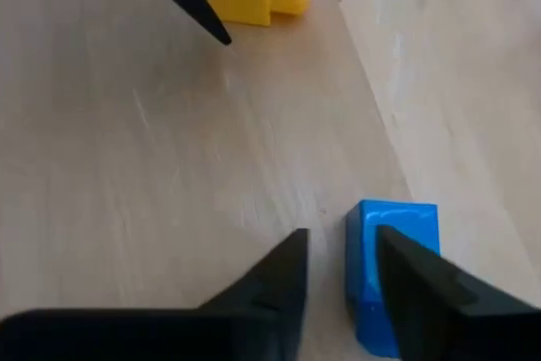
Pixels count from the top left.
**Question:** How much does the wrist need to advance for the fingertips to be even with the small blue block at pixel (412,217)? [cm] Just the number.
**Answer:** 1.3

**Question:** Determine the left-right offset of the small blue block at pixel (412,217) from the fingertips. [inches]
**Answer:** right 1.0

